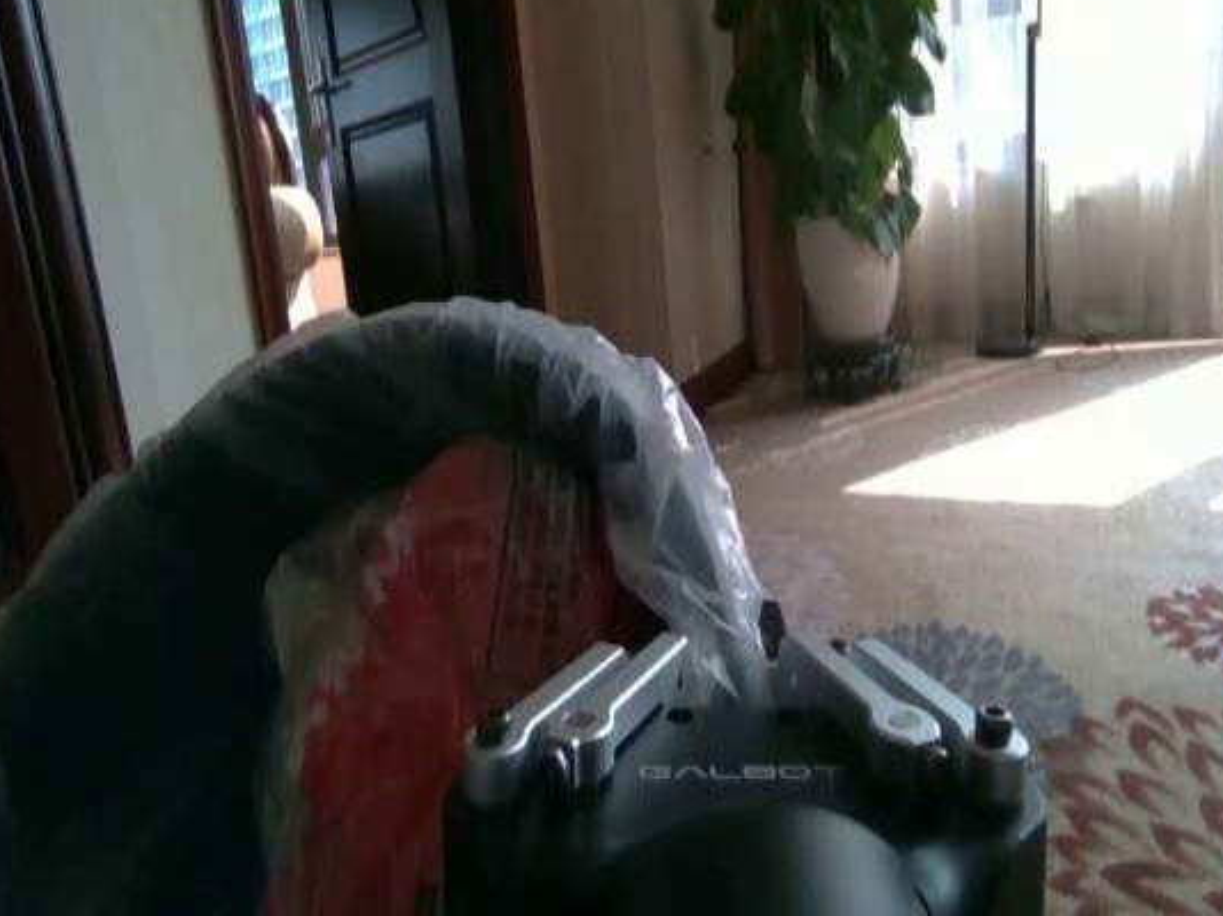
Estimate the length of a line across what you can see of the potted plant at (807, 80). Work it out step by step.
Real span ~ 59.6 cm
Edge pixels: (731, 80), (928, 80)
Apparent span = 928 - 731 = 197 px
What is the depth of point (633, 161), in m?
2.201
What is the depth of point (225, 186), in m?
1.318
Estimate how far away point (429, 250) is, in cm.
239.5
